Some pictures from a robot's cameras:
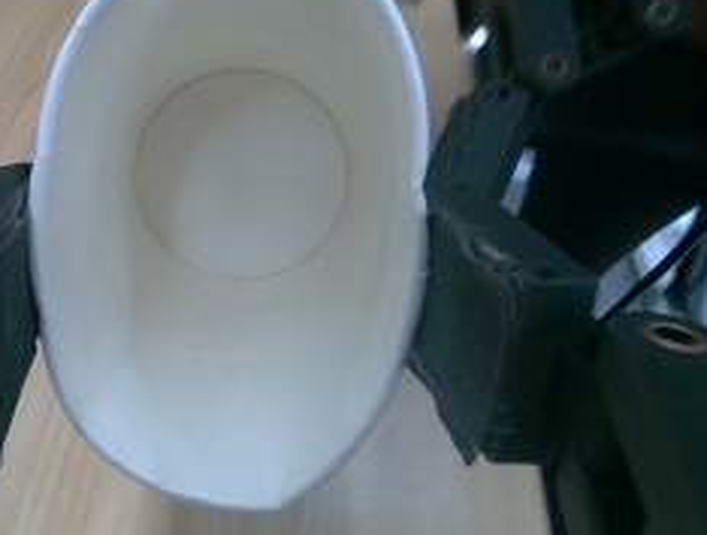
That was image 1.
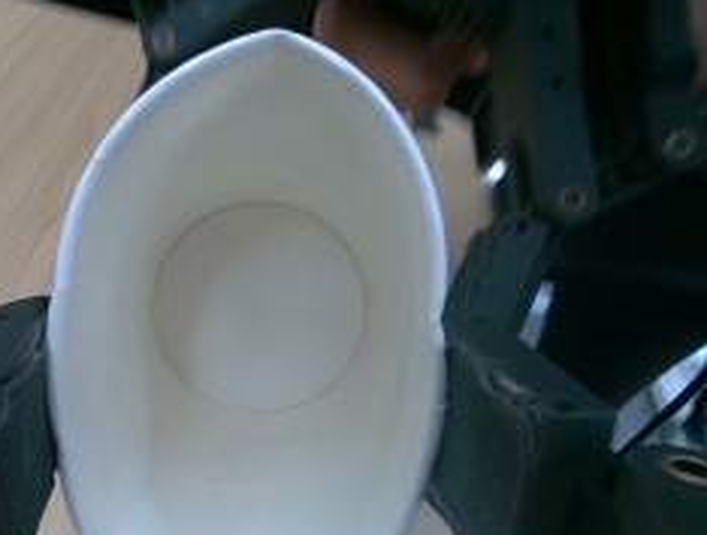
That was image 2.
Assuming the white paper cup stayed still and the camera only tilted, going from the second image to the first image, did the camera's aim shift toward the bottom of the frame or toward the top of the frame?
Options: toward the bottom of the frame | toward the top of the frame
toward the bottom of the frame
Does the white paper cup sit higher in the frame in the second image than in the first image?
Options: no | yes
no
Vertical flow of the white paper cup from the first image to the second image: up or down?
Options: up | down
down
